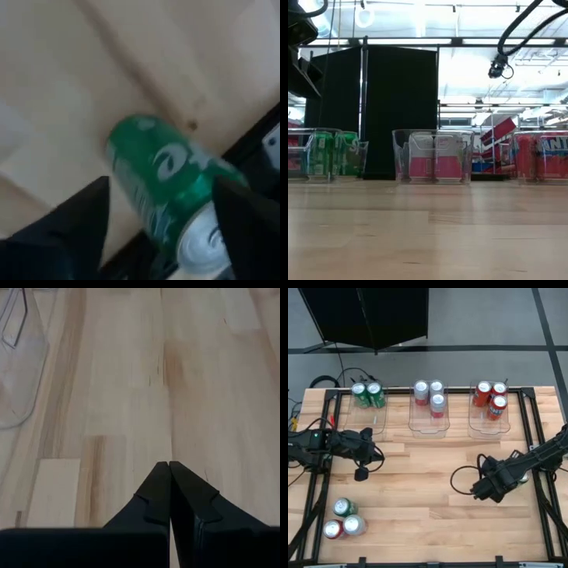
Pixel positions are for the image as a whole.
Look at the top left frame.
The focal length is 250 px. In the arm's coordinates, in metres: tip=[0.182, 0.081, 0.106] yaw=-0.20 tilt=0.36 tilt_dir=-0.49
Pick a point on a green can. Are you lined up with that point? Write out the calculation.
Green can: at (173, 190)
Spot straight below the gripper: (96, 104)
Gap right in the picture ≈ 0.019 m
Gap up in the picture ≈ -0.021 m
Picture right, in the arm's axes = (cos(yaw), sin(yaw)) = (cos(-0.20), sin(-0.20)) = (0.980, -0.199)
Picture up, in the arm's axes = (-sin(yaw), cos(yaw)) = (0.199, 0.980)
Move = gap right · picture right + gap up · picture up = 0.019 · (0.980, -0.199) + (-0.021) · (0.199, 0.980) = (0.014, -0.024) m
Target = tip + move = (0.182, 0.081) + (0.014, -0.024) = (0.196, 0.057) m
Distance to move = √(0.014² + (-0.024)²) = 0.028 m
Lined up (within 0.02 m)? 0.028 ≥ 0.02, so no
